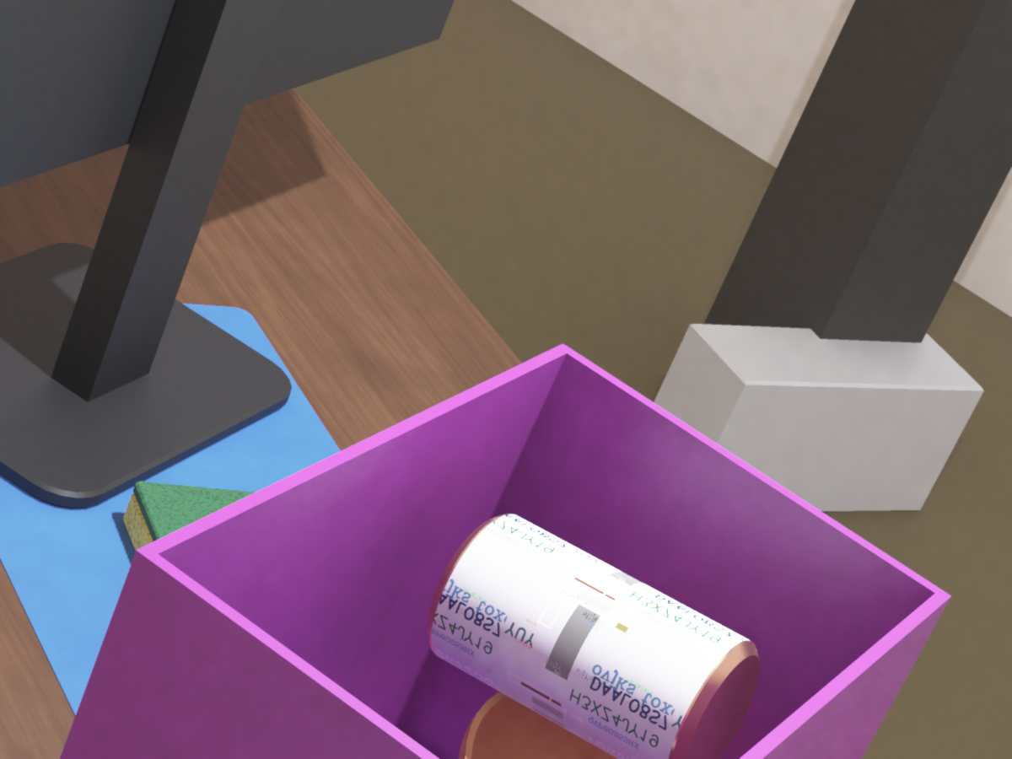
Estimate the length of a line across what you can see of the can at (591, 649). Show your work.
Real span ≈ 13.3 cm
Edges: (445, 571), (738, 728)
Span in the image = √((738 − 445)² + (728 − 571)²) = 332 px
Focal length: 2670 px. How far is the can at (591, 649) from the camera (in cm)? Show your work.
Distance from the camera = focal length × real span / span in the image = 2670 × 13.3 / 332 = 107.0 cm
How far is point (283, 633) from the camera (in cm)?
105.4
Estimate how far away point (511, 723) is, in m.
1.109
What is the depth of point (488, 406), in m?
1.107
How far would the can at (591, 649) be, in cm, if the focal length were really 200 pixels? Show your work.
Distance from the camera = focal length × real span / span in the image = 200 × 13.3 / 332 = 8.0 cm
